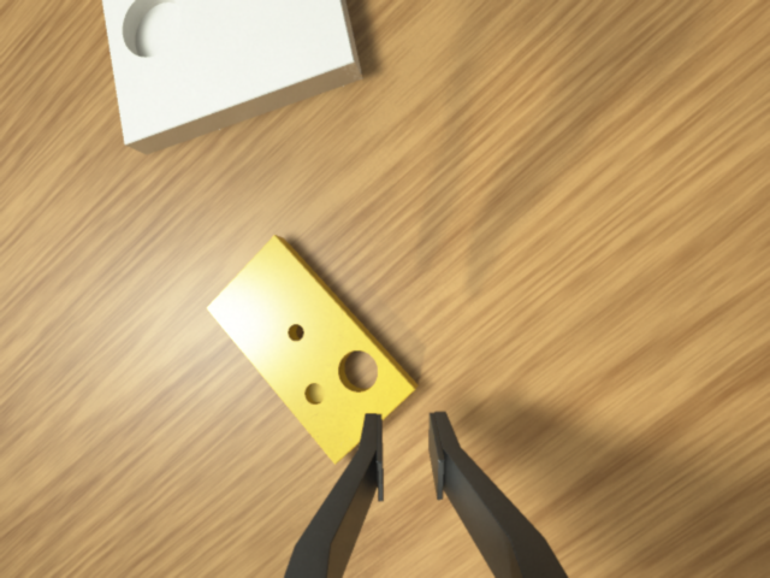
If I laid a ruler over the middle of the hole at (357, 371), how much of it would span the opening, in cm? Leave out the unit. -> 2.0
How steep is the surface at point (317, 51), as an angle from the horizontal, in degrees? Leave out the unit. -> 0
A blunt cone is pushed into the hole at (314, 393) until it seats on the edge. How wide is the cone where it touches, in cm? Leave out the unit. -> 1.1
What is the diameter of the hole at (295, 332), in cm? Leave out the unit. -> 0.9
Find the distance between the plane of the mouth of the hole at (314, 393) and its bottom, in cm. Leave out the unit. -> 0.5
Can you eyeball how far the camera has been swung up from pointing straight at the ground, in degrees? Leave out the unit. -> 13
